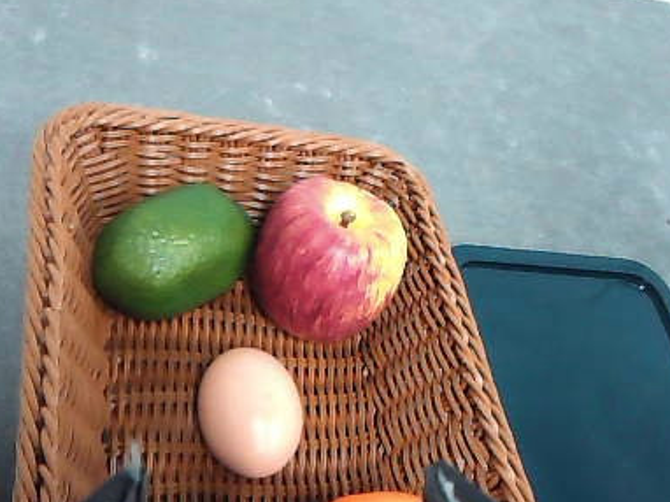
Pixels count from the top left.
farther of point (x=132, y=60) and the apple @ (x=328, y=255)	point (x=132, y=60)
additional distance point (x=188, y=43) beyond point (x=197, y=276)	184 mm
the egg @ (x=249, y=411) observed depth	322 mm
